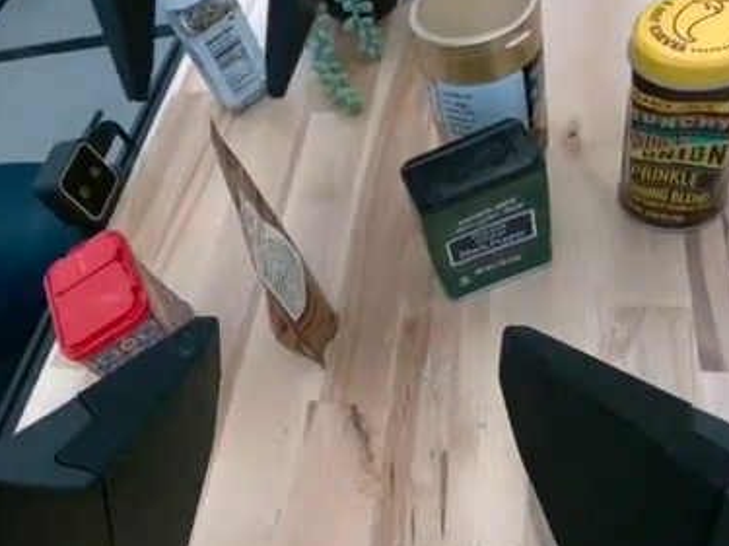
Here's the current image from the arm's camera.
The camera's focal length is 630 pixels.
If the image were flipped only top to bottom, which side of the yellow-lidded jar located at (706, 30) would the orange seasoning packet located at (300, 311) be on, left or right?
[A] left
[B] right
[A] left
If a laser dot intended for the yellow-lidded jar fell on the orange seasoning packet located at (300, 311), would the dot be off to the left or right of where it should be?
[A] right
[B] left
[B] left
Scanning the photo from top to bottom, do you reach the orange seasoning packet located at (300, 311) before the yellow-lidded jar?
[A] no
[B] yes
[A] no
